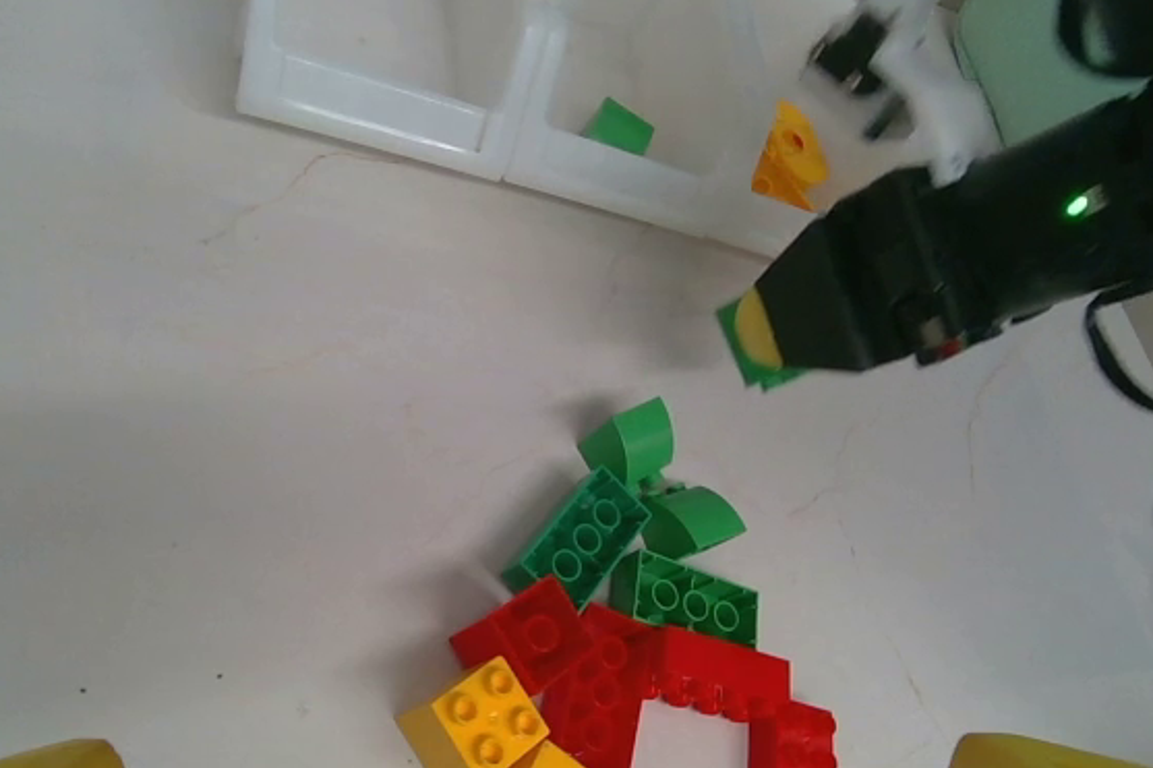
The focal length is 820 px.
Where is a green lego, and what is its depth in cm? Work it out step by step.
Location: (617, 127)
Edge pixels: (594, 114), (648, 148)
Apparent size = √((648 − 594)² + (148 − 114)²) = 64 px
True size ≈ 3.4 cm
Depth = focal length × true size ÷ apparent size = 820 × 3.4 ÷ 64 = 43.6 cm
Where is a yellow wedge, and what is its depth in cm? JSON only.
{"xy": [789, 158], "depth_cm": 48.3}
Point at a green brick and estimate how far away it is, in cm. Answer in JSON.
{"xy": [748, 367], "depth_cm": 33.9}
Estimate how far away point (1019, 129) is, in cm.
66.8
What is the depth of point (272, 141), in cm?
35.8
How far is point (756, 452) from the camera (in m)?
0.42
